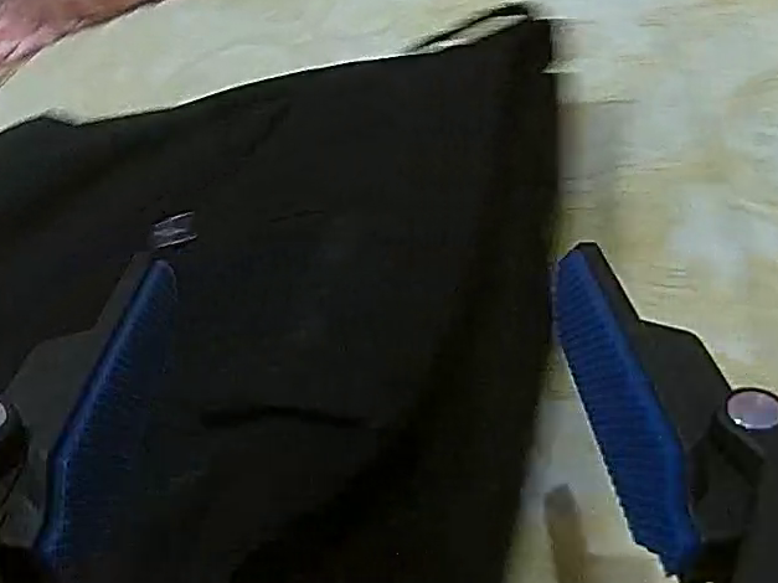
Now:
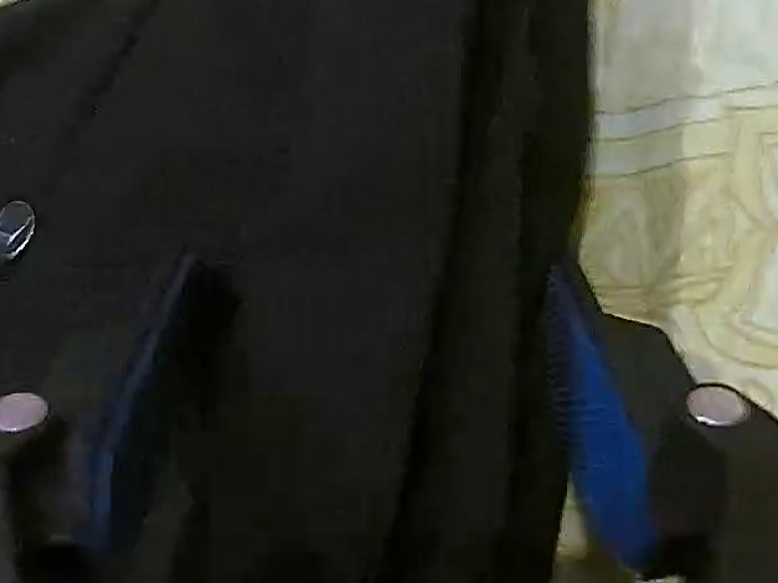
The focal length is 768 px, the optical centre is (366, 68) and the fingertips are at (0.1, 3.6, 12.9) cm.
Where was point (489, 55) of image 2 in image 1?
[507, 172]
